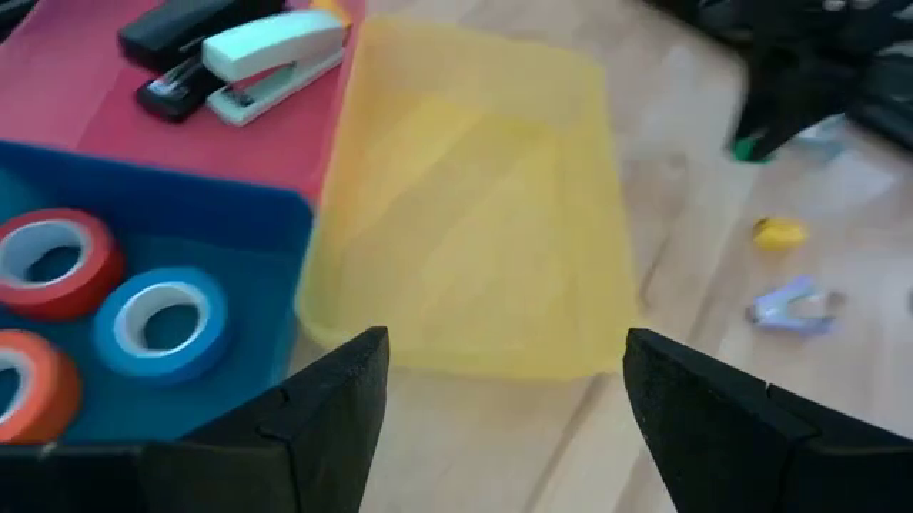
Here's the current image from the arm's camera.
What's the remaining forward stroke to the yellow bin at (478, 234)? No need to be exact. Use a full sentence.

Counting only the direction the gripper points, the yellow bin at (478, 234) is ahead of the jaw tips by 236 mm.

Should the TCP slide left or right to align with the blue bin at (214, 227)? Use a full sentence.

In the photo, the blue bin at (214, 227) is found to the left of the gripper.

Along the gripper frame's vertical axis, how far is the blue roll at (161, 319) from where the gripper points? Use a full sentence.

The up/down offset of the blue roll at (161, 319) from the tool axis, in the end effector's frame, is 68 mm down.

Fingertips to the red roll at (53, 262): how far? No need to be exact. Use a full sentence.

Measured from the fingertips, the red roll at (53, 262) is 297 mm away.

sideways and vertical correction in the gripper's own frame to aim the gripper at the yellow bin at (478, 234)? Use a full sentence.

The alignment correction needed for the yellow bin at (478, 234) in the gripper's own frame is 3 mm to the right and 44 mm down.

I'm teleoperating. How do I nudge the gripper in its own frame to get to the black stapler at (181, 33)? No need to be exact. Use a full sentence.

Using the gripper's own axes, the move from the fingertips to the black stapler at (181, 33) is 199 mm to the left, 95 mm up and 245 mm forward.

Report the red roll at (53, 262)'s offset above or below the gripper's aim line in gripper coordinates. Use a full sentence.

The up/down move of the end effector in its own frame that lines it up with the red roll at (53, 262) is 37 mm down.

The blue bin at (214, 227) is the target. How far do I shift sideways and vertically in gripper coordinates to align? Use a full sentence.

The sideways and vertical offset from the gripper's axis to the blue bin at (214, 227) is 162 mm to the left and 21 mm down.

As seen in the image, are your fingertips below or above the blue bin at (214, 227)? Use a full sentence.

The fingertips appear below the blue bin at (214, 227) in the image.

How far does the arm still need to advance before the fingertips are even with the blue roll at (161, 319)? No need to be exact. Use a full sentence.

To be level with the blue roll at (161, 319), the gripper must still advance 143 mm.

